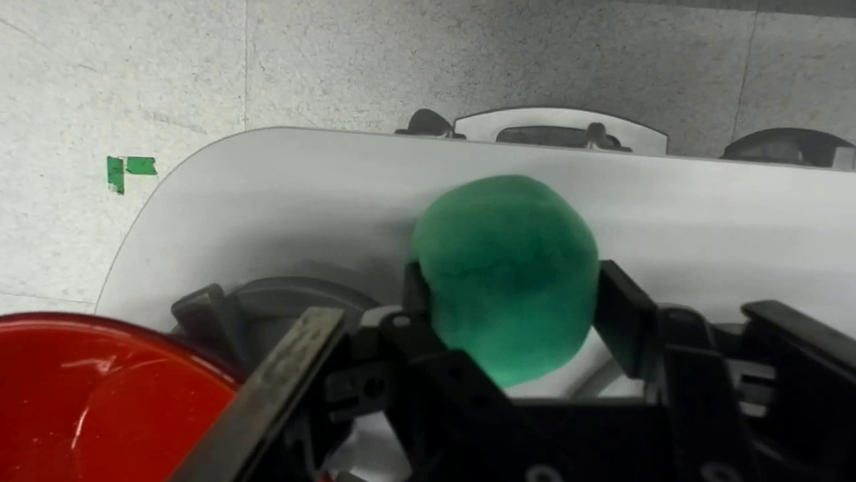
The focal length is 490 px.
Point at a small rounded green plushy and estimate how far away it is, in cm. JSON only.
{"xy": [509, 255], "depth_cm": 14.6}
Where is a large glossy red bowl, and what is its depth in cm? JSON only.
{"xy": [94, 403], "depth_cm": 17.5}
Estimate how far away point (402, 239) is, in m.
0.181
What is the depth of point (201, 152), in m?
0.188
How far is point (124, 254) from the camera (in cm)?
20.1
